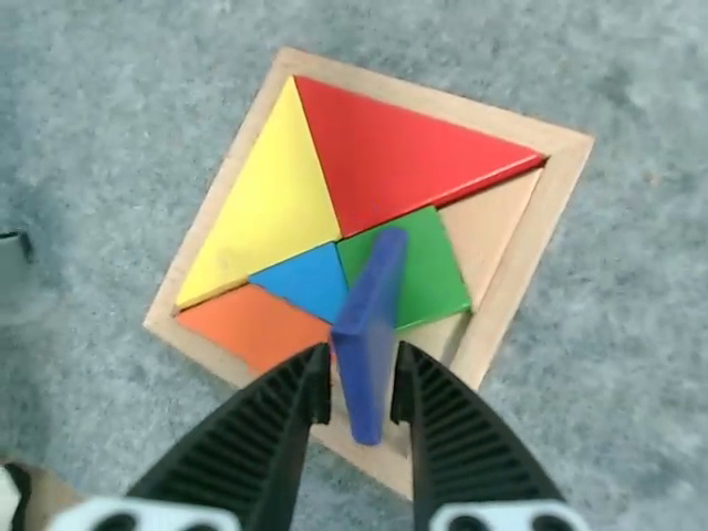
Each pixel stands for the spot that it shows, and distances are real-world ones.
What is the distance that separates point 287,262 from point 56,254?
119 millimetres

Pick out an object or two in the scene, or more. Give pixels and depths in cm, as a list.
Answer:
- small blue triangle (304, 282): 16.9 cm
- green square (426, 271): 15.6 cm
- square wooden tray (559, 188): 15.0 cm
- big yellow triangle (271, 210): 17.9 cm
- big red triangle (387, 155): 16.9 cm

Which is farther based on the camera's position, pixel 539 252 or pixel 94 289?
pixel 94 289

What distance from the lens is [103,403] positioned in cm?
19.7

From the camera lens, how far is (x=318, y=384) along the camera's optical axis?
113mm

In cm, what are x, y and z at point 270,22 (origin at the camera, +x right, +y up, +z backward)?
(-4.0, 10.1, -20.8)

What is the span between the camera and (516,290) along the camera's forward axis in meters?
0.15

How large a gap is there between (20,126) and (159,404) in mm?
161

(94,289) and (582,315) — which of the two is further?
(94,289)

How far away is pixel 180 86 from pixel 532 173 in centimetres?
15.4

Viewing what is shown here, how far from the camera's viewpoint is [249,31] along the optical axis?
0.21 m

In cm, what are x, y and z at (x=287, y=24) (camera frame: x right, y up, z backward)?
(-3.3, 9.9, -20.5)

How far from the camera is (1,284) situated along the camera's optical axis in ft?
0.71

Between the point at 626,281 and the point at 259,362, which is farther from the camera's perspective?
the point at 259,362

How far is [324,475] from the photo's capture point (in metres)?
0.17

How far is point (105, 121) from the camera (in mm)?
227

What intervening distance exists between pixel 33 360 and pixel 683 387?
241mm

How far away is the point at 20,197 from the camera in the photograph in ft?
0.77
